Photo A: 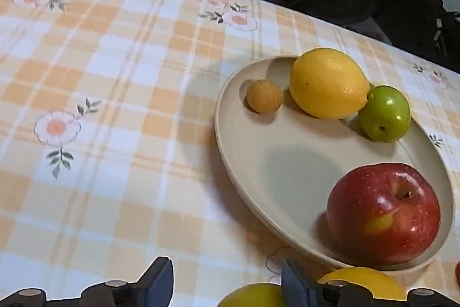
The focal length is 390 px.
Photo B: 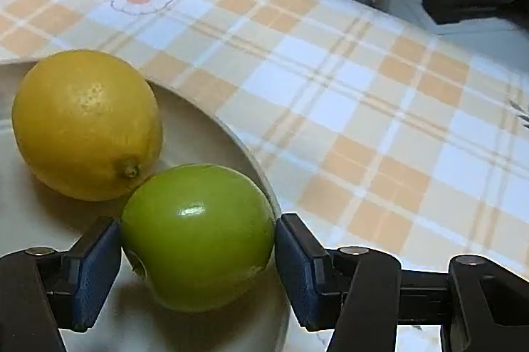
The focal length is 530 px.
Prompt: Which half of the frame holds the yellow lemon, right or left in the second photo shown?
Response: Left.

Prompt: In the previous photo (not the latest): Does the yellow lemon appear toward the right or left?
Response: Right.

